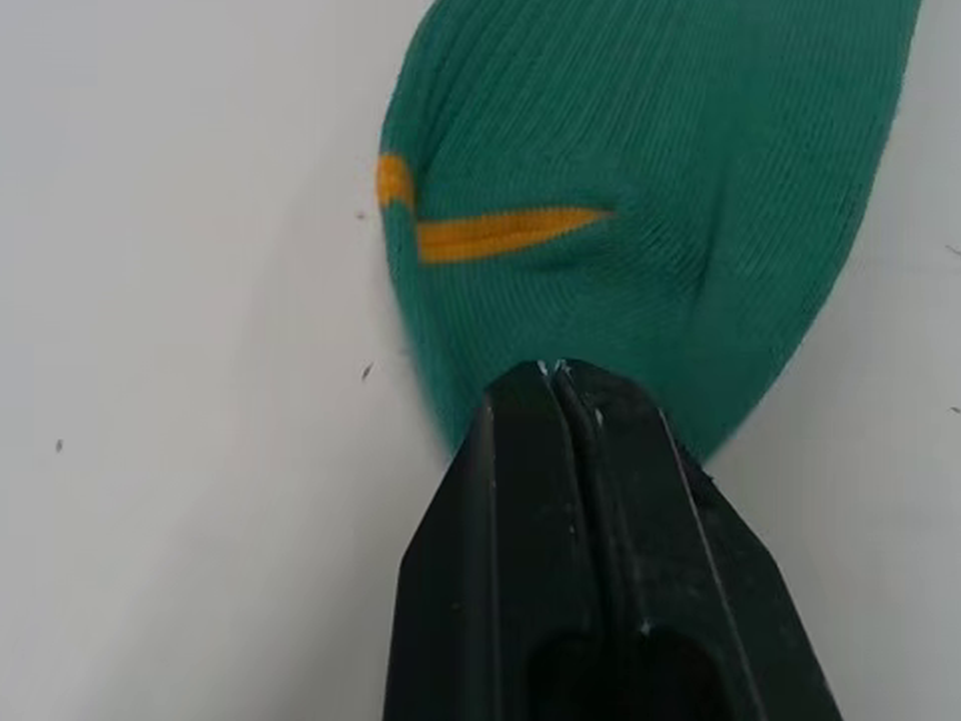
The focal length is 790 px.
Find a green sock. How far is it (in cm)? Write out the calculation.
Pixel: (644, 110)
Edge pixels: (425, 19), (867, 189)
Size in the image = √((867 − 425)² + (189 − 19)²) = 474 px
Real size ≈ 7.3 cm
Distance from the camera = focal length × real size / size in the image = 790 × 7.3 / 474 = 12.2 cm
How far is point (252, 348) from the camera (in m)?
0.123
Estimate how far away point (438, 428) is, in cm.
11.0
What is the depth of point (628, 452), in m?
0.070
